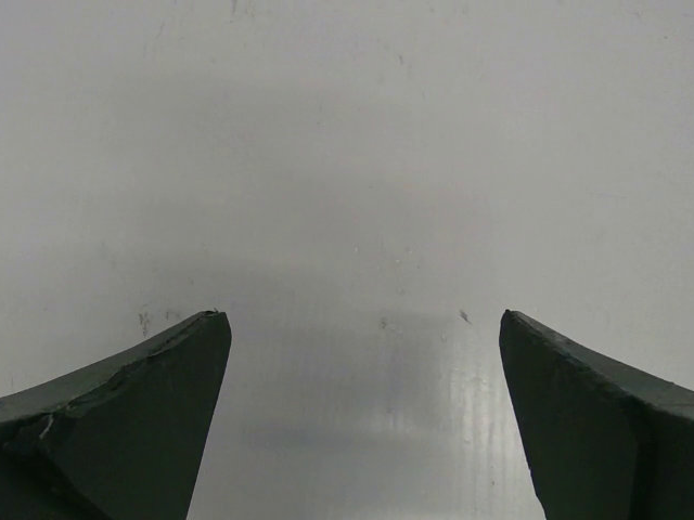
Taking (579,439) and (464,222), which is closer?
(579,439)

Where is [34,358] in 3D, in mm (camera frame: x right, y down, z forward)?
(-136, 43, 209)

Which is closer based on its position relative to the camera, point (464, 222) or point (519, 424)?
point (519, 424)

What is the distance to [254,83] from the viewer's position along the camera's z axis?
9.63 inches

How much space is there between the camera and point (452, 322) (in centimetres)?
20.8

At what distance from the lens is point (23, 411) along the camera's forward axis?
73mm

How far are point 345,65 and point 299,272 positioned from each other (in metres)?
0.113

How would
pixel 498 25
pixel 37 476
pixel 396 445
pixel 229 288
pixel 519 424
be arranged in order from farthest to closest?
pixel 498 25, pixel 229 288, pixel 396 445, pixel 519 424, pixel 37 476

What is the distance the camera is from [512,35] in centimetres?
25.0

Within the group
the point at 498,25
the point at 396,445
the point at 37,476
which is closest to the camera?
the point at 37,476

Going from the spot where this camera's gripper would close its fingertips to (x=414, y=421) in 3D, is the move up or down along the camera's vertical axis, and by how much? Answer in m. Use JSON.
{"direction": "down", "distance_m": 0.049}

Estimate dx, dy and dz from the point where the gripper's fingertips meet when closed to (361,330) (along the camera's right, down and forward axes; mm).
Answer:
(2, 12, 59)

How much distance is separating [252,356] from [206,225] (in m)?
0.065

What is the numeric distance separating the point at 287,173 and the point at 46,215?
0.380 feet

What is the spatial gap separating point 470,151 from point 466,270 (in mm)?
61

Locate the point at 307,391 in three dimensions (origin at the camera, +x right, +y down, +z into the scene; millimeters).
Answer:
(-17, 56, 202)

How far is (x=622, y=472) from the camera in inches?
2.98

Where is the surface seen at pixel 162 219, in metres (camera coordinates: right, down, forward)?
(-0.087, -0.019, 0.225)

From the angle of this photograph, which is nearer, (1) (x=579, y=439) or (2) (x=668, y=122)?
(1) (x=579, y=439)

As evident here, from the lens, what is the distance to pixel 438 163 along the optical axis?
0.753 ft

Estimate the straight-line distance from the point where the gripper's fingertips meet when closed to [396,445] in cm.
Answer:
7.5

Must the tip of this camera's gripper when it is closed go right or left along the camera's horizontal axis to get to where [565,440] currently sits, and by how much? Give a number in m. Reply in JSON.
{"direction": "right", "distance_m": 0.042}

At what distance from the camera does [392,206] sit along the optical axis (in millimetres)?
224

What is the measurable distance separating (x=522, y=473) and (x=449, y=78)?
0.628 feet

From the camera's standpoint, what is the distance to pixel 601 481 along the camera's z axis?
0.083m

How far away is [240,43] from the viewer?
0.826ft

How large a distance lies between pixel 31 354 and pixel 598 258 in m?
0.258
